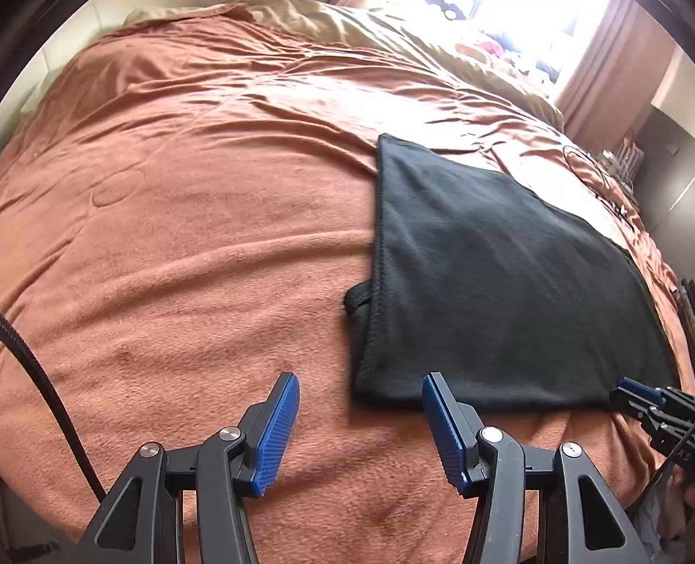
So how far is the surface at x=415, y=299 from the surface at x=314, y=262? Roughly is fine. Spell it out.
six centimetres
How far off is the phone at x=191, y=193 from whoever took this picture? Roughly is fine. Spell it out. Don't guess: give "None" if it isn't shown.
None
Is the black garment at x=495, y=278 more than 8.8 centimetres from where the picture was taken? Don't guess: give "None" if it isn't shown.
yep
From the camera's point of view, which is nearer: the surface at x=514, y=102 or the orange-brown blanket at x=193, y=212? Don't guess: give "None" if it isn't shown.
the orange-brown blanket at x=193, y=212
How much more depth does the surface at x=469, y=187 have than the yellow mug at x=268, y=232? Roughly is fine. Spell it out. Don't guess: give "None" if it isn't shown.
None
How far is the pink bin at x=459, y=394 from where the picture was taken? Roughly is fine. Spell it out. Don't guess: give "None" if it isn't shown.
None
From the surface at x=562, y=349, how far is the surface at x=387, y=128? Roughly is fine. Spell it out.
thirty centimetres
